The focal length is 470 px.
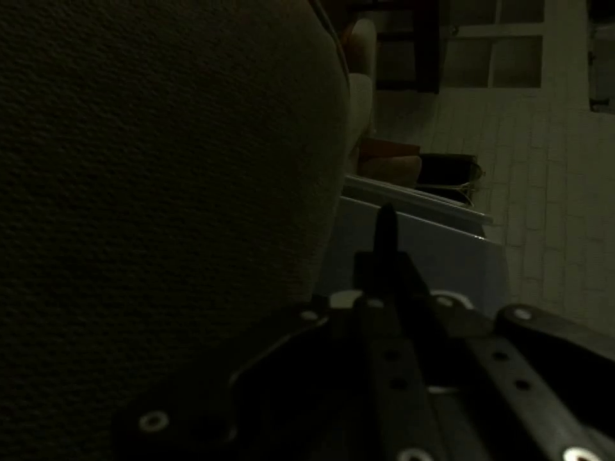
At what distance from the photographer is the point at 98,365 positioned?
14.0 centimetres

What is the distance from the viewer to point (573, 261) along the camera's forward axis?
1793 millimetres

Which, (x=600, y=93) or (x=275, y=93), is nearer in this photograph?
(x=275, y=93)

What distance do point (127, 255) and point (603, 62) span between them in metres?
2.974

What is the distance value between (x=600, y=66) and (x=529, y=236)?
4.114ft

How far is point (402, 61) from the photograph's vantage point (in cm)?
239.5

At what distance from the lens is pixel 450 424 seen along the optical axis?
0.087m

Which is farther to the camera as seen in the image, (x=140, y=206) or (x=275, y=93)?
(x=275, y=93)

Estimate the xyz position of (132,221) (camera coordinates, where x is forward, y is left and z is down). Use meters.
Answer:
(0.160, 0.060, -0.003)

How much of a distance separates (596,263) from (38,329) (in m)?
2.003

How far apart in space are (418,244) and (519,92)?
215.1 centimetres

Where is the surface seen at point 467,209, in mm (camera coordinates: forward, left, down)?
(428, -144, -19)

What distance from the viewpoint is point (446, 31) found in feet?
7.263

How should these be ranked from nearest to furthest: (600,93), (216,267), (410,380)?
(410,380) → (216,267) → (600,93)

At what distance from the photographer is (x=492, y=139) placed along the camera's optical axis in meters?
2.133

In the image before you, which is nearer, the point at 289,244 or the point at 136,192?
the point at 136,192

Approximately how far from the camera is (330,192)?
0.276 meters

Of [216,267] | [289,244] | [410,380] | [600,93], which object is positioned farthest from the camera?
[600,93]

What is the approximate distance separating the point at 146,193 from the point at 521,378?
0.130m

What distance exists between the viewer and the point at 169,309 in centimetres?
16.1

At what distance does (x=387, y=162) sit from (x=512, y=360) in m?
1.314

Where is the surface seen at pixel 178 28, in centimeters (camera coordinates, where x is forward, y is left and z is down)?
(19.5, 5.4, -8.4)

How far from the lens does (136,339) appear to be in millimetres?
150
